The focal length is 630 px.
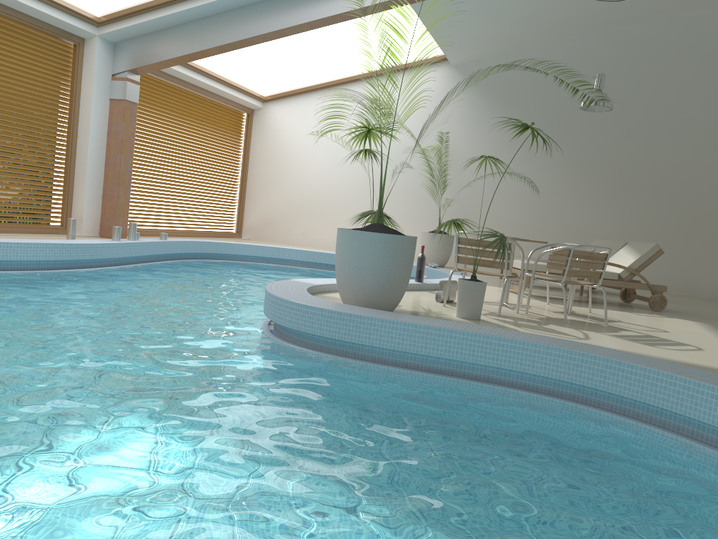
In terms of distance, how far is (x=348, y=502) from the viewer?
7.25 feet

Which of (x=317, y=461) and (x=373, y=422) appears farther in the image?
(x=373, y=422)

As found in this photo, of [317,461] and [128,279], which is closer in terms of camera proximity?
[317,461]

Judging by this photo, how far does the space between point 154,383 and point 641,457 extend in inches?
98.0

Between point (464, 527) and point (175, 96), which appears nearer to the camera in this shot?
point (464, 527)

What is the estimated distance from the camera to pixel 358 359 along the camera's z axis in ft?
14.6

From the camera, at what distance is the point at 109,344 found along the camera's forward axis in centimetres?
414

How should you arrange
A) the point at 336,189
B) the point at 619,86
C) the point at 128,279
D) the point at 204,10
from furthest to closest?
1. the point at 336,189
2. the point at 619,86
3. the point at 204,10
4. the point at 128,279

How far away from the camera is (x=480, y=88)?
13.0 m

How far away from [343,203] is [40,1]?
713 cm

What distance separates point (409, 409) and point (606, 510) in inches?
48.3

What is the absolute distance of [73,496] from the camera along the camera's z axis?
6.68 ft

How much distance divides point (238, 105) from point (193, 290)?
26.3 ft

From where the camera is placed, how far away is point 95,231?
33.1ft

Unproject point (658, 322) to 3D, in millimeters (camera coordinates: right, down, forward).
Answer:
(3215, 564, 6800)

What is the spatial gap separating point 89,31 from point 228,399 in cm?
819

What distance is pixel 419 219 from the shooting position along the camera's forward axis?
13.5 meters

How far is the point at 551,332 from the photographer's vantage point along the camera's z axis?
514 centimetres

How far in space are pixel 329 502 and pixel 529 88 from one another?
11.9 meters

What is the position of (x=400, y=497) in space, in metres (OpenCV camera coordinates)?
(0.15, 0.83, 2.30)

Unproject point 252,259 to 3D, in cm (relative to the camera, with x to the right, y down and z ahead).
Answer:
(-196, -19, 1169)

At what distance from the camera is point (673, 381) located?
11.4 ft

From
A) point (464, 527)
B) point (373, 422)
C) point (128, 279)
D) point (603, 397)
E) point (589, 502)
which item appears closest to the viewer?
point (464, 527)
